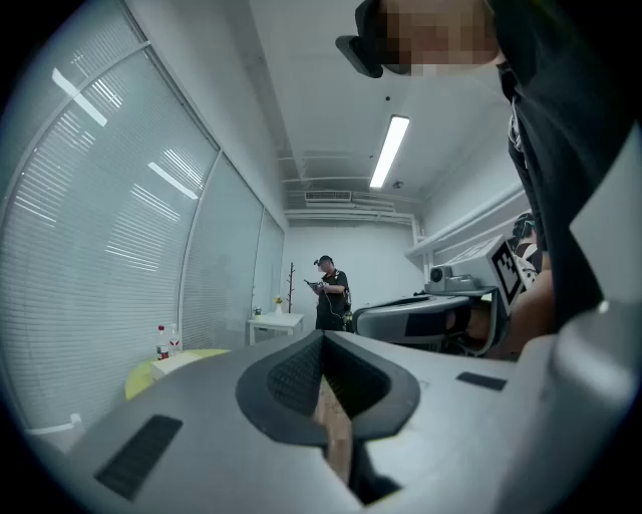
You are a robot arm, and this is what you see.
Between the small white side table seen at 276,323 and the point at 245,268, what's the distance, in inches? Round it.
31in
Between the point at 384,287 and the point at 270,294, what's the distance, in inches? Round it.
93in
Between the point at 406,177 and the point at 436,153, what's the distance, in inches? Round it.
29in
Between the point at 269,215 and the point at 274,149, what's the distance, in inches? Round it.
48in
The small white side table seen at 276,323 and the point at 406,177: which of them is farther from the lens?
the point at 406,177
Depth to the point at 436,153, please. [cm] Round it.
185cm
